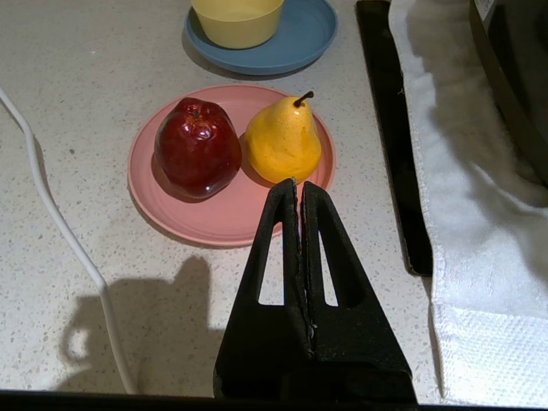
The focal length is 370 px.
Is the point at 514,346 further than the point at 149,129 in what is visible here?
No

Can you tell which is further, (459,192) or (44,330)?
(459,192)

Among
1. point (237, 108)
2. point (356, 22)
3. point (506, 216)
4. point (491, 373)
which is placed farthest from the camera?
point (356, 22)

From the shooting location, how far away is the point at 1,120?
0.435 m

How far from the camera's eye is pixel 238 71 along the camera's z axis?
473mm

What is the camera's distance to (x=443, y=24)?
20.91 inches

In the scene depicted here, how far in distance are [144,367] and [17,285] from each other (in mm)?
147

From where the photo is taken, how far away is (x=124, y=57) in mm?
500

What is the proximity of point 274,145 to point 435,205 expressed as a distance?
0.172 meters

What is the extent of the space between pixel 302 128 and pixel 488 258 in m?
0.207

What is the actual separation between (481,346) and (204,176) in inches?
10.73

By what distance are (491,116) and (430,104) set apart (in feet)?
0.224

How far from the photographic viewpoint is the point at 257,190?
1.244 ft

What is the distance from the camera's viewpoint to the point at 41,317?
1.028 feet

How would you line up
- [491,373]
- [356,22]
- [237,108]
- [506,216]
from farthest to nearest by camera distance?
[356,22]
[237,108]
[506,216]
[491,373]

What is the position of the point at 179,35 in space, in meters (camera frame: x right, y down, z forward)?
(-0.137, -0.246, 0.532)

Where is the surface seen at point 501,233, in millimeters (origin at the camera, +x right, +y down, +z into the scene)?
(213, 27, 355)

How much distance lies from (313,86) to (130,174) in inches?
10.03

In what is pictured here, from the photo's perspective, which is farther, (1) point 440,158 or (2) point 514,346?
(1) point 440,158

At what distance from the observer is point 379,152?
0.419 m

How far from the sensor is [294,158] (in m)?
0.344

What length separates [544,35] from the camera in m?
0.355

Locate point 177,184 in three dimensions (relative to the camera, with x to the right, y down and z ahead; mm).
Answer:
(-90, -20, 339)
